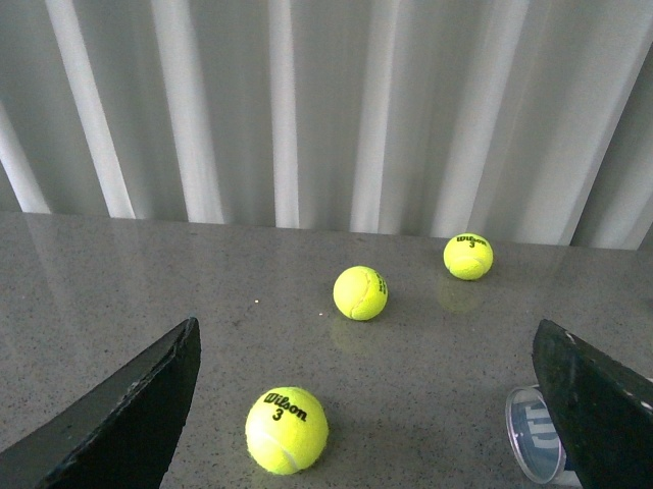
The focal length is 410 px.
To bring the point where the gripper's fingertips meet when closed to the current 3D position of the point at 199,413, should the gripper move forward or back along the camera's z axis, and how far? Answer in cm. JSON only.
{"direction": "forward", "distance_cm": 28.4}

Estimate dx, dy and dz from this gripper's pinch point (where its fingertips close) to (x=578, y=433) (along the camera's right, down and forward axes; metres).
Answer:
(0.044, 0.017, -0.017)

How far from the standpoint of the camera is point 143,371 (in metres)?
0.078

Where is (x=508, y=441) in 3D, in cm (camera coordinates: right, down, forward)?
(17.1, 17.9, 37.8)

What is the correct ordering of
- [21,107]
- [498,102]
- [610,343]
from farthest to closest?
[21,107] → [498,102] → [610,343]

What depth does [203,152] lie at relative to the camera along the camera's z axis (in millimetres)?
638

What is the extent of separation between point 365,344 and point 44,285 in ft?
1.423

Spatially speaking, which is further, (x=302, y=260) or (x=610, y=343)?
(x=302, y=260)

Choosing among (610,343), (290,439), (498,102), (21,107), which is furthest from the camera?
(21,107)

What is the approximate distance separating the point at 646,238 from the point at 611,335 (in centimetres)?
30.5

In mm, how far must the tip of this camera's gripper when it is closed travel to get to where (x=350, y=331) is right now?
403

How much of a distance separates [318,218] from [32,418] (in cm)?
47.9

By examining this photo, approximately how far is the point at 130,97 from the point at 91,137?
0.090 metres

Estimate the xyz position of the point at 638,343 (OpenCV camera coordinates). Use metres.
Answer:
(0.391, 0.117, 0.506)

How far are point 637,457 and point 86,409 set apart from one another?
9.6cm

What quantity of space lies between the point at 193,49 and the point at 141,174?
23.6 centimetres

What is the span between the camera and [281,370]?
0.437 meters

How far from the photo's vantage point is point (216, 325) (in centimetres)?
49.3

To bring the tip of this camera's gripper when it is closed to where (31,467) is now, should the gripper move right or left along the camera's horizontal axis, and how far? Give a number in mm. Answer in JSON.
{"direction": "left", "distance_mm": 51}

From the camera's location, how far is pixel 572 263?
67.0cm

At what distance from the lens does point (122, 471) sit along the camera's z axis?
0.069 metres

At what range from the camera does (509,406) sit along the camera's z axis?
38.6 cm

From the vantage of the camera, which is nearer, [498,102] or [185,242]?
[498,102]

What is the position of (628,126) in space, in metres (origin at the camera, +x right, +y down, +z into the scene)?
(0.459, -0.188, 0.613)

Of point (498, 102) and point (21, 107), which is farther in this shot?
point (21, 107)

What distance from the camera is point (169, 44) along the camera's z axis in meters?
0.553

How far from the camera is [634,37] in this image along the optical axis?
0.531 m
